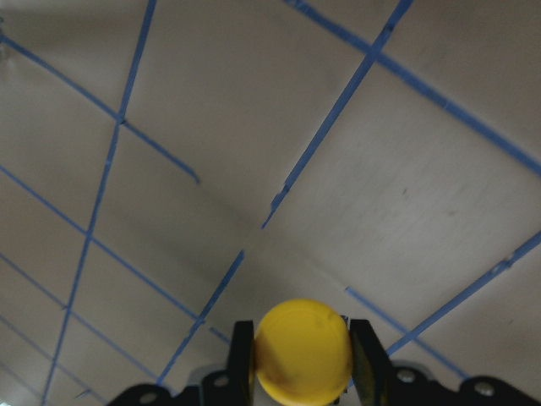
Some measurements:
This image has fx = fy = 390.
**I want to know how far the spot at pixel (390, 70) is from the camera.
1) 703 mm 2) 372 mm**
2

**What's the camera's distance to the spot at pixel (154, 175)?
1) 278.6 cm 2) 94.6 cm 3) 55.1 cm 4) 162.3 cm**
3

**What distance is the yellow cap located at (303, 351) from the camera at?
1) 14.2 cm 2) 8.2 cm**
1

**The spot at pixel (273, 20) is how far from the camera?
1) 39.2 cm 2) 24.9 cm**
1

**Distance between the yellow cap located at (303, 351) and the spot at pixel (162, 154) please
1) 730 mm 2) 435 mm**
2

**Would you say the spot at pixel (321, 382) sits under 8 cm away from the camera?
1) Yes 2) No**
2

